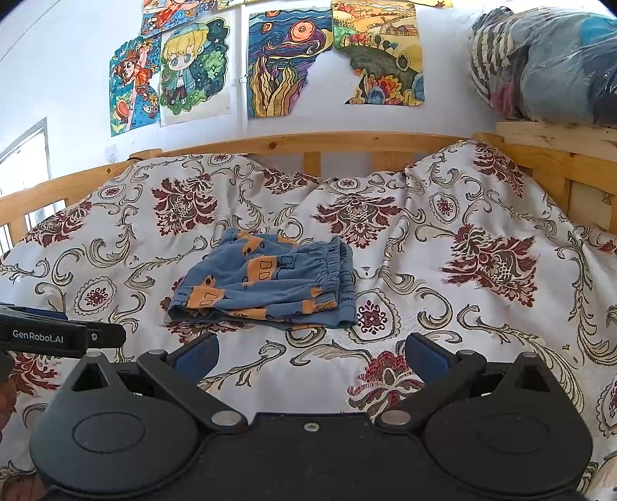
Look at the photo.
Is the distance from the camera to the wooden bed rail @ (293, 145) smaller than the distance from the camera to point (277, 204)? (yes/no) no
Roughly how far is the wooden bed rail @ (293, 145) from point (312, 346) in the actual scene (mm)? 616 mm
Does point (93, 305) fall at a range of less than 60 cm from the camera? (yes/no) yes
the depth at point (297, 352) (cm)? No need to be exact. 26 cm
